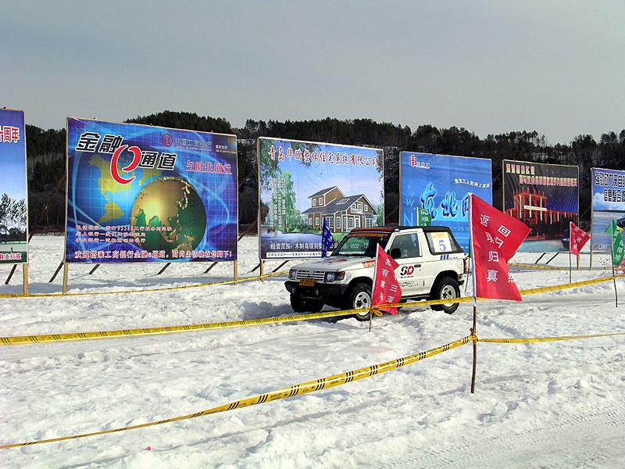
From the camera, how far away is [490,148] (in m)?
73.2

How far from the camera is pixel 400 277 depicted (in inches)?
496

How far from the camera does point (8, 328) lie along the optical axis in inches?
425

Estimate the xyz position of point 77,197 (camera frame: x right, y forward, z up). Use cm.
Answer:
(-674, 1627, 107)

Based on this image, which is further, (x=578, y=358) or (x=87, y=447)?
(x=578, y=358)

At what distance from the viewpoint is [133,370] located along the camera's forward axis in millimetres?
7676

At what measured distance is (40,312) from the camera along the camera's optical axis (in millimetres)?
12578

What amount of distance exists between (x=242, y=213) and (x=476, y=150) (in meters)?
33.7

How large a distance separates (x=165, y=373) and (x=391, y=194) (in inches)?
1392

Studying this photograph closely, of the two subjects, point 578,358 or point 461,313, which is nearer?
point 578,358

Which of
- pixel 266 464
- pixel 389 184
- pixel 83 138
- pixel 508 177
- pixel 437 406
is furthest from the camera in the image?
pixel 389 184

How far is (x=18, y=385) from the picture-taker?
22.6 feet

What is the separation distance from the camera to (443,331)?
10.7 m

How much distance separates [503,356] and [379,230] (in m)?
5.32

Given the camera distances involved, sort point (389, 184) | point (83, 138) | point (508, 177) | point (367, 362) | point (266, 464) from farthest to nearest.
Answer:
1. point (389, 184)
2. point (508, 177)
3. point (83, 138)
4. point (367, 362)
5. point (266, 464)

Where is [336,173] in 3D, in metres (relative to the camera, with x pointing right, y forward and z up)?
(0.91, 21.59, 2.34)

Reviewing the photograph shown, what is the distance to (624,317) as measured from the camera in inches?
478

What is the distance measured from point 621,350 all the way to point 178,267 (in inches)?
767

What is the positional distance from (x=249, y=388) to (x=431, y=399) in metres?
2.13

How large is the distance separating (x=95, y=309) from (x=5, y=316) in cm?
184

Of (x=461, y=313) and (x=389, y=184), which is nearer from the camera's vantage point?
(x=461, y=313)

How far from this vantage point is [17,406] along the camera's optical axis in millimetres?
6012

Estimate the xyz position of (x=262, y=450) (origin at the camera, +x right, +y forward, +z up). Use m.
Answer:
(-0.42, 4.76, -1.82)
